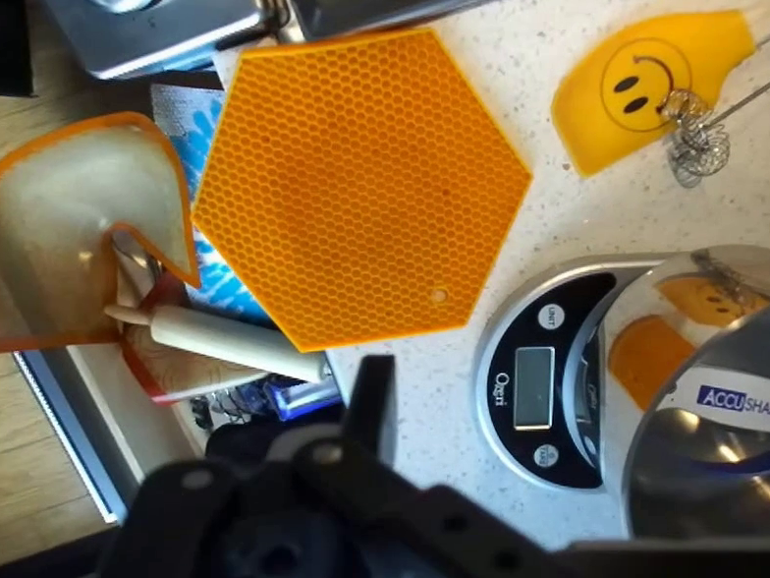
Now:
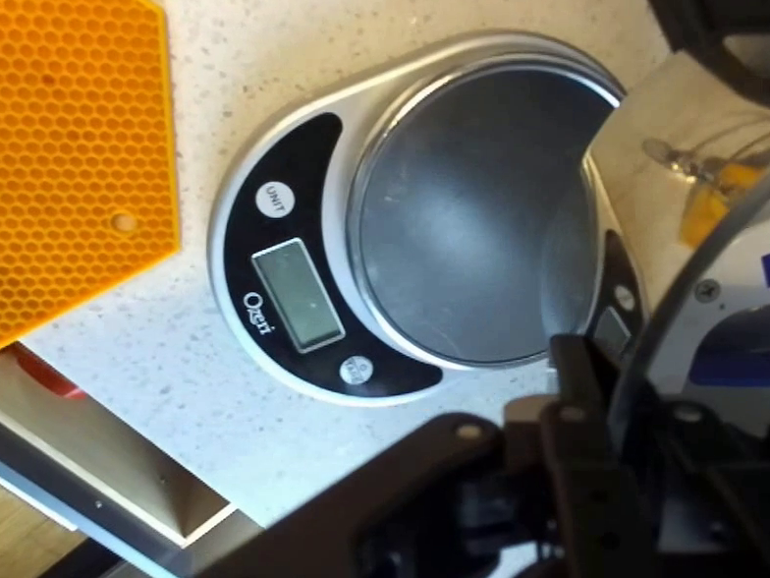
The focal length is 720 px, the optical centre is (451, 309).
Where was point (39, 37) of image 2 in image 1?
[455, 166]
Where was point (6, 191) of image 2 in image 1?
[383, 249]
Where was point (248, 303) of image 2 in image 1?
[498, 379]
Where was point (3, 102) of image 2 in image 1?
[413, 196]
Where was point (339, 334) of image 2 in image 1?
[546, 425]
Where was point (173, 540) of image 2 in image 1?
hidden
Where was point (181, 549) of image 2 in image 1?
hidden
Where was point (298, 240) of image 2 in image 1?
[552, 349]
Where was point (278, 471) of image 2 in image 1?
hidden
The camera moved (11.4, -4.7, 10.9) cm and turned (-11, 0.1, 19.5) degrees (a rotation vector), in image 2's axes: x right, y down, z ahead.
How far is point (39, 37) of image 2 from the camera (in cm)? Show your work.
In image 1: (455, 166)
Lens distortion: small
Without the rotation = (455, 166) rotated by (11, -0.1, -19.5) degrees = (379, 25)
Shift in x = 379 - 39 = 340 px
Pixels from centre = 379 - 451 = -72 px
Depth = (focal length × move right - pixels from centre × move ahead) / shift = (720 × 11.4 - (-72) × 10.9) / 340 = (8208 - (-784.8)) / 340 = 8992.8 / 340 = 26.4 cm
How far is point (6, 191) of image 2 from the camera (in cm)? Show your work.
In image 1: (383, 249)
Lens distortion: small
Without the rotation = (383, 249) rotated by (11, -0.1, -19.5) degrees = (339, 136)
Shift in x = 339 - 6 = 333 px
Pixels from centre = 339 - 451 = -112 px
Depth = (focal length × move right - pixels from centre × move ahead) / shift = (720 × 11.4 - (-112) × 10.9) / 333 = (8208 - (-1220.8)) / 333 = 9428.8 / 333 = 28.3 cm
